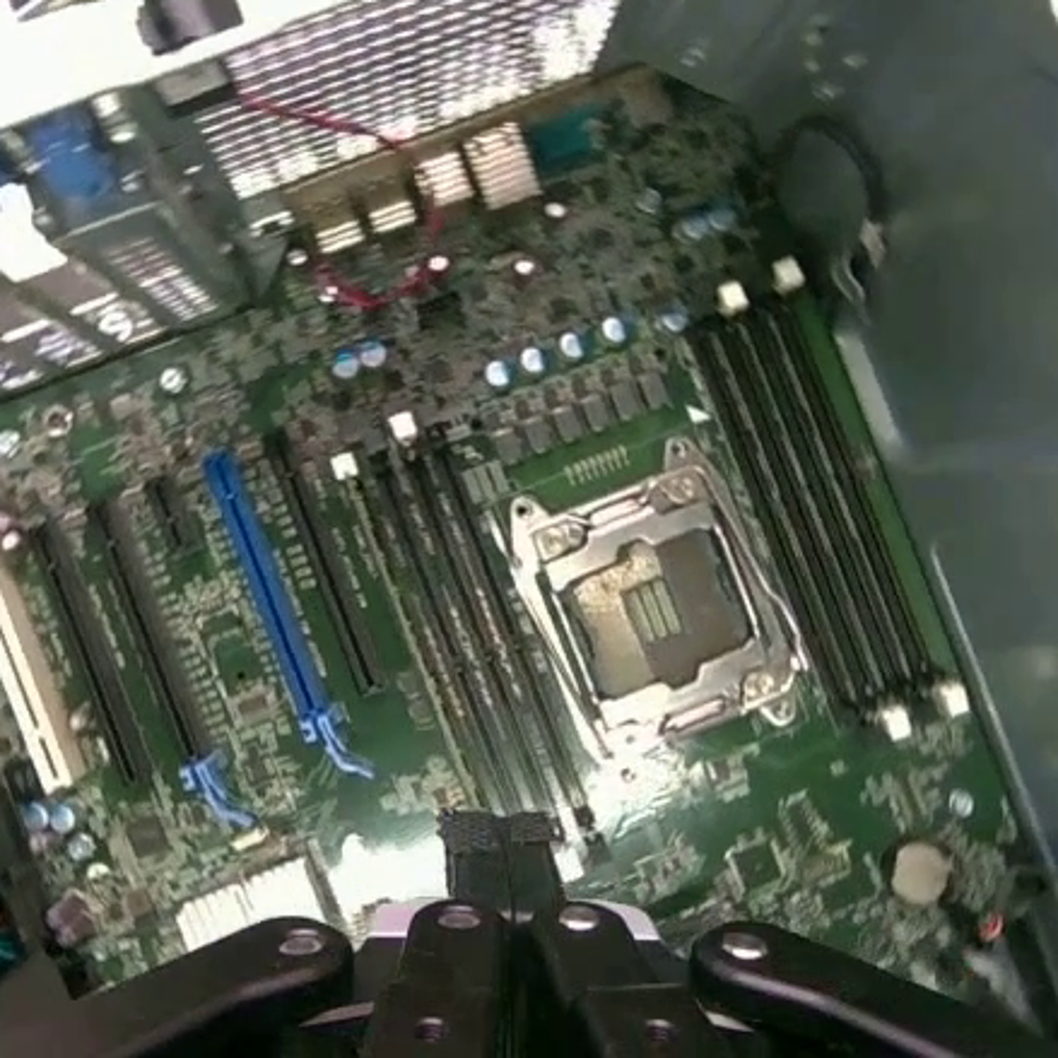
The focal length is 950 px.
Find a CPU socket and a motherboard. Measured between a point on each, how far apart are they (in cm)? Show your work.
CPU socket: at (654, 601), depth ≈ 31.7 cm
Motherboard: at (509, 516), depth ≈ 31.7 cm
Difference in the image plane ≈ 5.6 cm
Depth difference = 31.7 - 31.7 = 0.0 cm
Total distance = √(difference in the image plane² + depth difference²) = √(5.6² + 0.0²) = 5.6 cm
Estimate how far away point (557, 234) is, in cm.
32.1
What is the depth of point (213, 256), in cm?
26.7
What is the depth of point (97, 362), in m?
0.311
